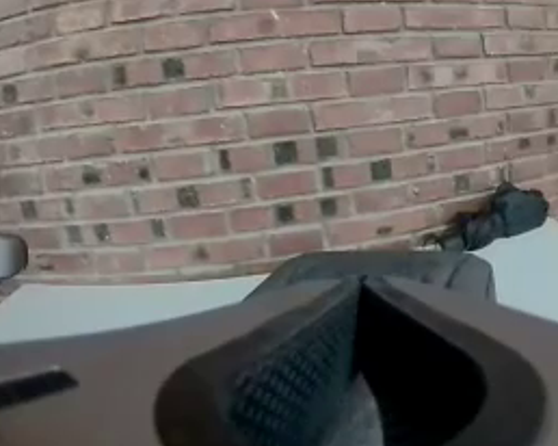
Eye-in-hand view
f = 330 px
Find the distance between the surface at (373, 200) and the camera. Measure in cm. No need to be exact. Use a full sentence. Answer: The surface at (373, 200) appears at a camera distance of 63 cm.
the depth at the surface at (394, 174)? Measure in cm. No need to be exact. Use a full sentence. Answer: Seen from the camera, the surface at (394, 174) lies at a depth of 61 cm.
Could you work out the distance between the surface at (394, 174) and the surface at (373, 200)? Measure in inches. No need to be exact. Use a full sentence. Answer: The Euclidean distance from the surface at (394, 174) to the surface at (373, 200) measures 3 in.
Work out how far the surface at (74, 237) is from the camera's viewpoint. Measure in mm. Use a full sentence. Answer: Looking through the camera, the surface at (74, 237) is about 677 mm away.
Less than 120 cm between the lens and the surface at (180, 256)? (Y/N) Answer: Y.
